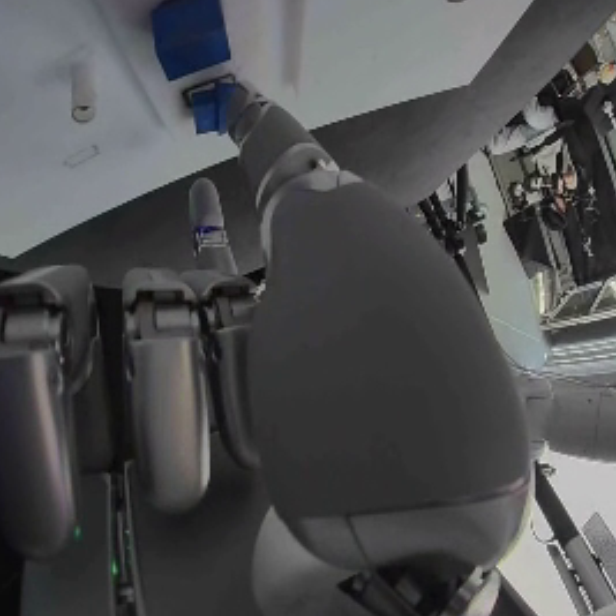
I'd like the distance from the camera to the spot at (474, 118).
11.9 inches.
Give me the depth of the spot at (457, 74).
7.3 inches.
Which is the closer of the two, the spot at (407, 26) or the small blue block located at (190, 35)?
The small blue block located at (190, 35).
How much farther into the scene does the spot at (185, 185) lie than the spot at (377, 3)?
3.9 inches.
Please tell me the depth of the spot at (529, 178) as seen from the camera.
98.0 inches.
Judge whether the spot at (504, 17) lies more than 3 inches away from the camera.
Yes.
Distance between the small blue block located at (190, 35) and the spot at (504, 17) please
7.3 inches.
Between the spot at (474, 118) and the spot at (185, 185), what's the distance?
12.6 inches.
